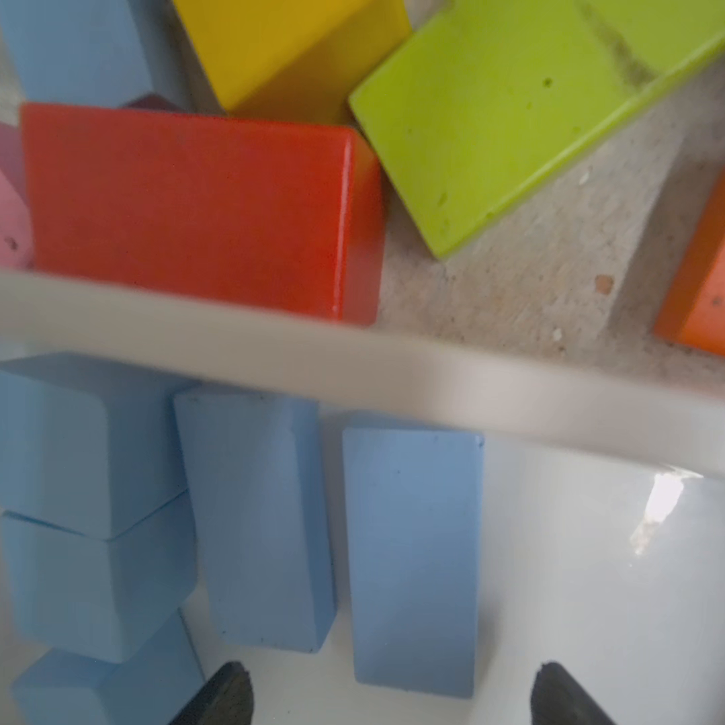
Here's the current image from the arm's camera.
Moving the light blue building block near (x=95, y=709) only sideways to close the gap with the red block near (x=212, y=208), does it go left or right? Right
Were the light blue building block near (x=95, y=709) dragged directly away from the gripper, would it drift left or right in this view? Left
